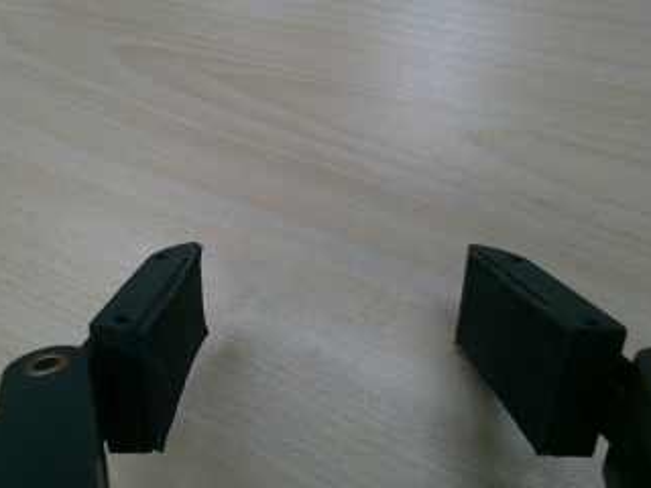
What's the distance from my viewpoint to the spot at (114, 218)? [metres] Digits only. -> 0.134
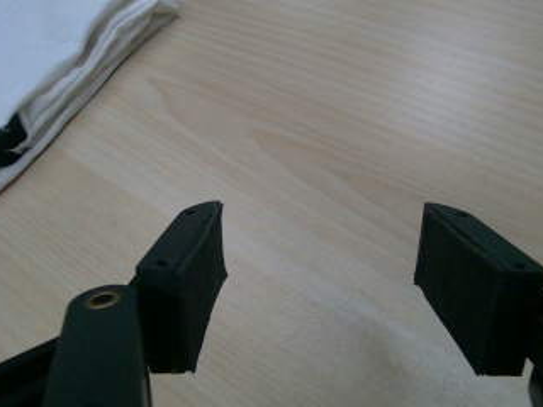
What's the distance from my viewpoint to the cloth at (21, 68)? [metres] Digits only. -> 0.211
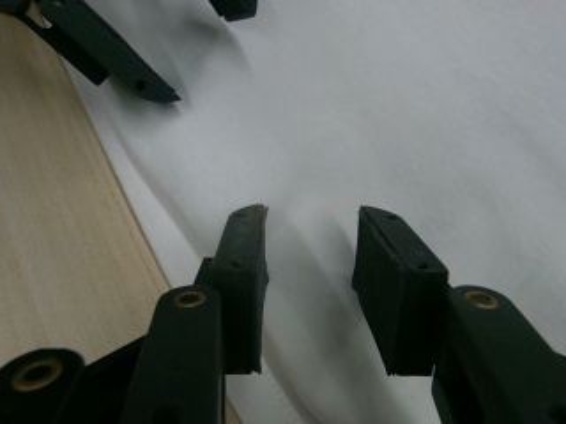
What's the distance from my viewpoint to the cloth at (432, 133)? [metres] Digits only. -> 0.140
